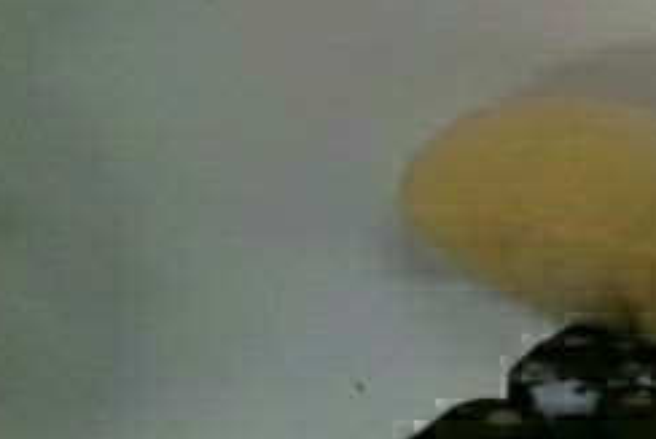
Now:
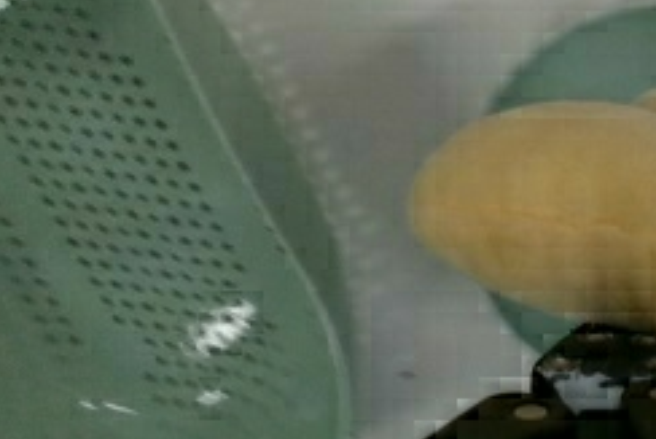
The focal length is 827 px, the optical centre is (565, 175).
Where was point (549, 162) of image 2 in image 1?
moved
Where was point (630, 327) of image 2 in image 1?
moved
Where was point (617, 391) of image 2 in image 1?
on the gripper
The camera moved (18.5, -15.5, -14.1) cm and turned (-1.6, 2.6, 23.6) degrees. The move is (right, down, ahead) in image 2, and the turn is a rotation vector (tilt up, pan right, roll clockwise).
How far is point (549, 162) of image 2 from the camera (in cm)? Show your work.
Same point in image 1: it moved, so can't triangulate
Depth ≈ 13.8 cm
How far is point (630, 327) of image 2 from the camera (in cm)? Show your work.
Same point in image 1: it moved, so can't triangulate
Depth ≈ 13.7 cm
